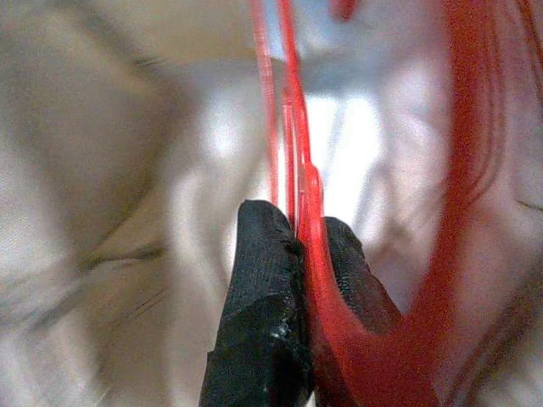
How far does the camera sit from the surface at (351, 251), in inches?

Around 2.9 in.

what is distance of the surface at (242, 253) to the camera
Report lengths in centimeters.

The depth is 6.6 cm.

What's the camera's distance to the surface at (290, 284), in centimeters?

I'd estimate 6.8 cm.

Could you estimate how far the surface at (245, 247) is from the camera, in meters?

Close to 0.067 m.

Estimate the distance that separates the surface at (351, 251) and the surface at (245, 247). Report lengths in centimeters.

About 2.3 cm, straight-line.

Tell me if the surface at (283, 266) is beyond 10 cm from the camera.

No

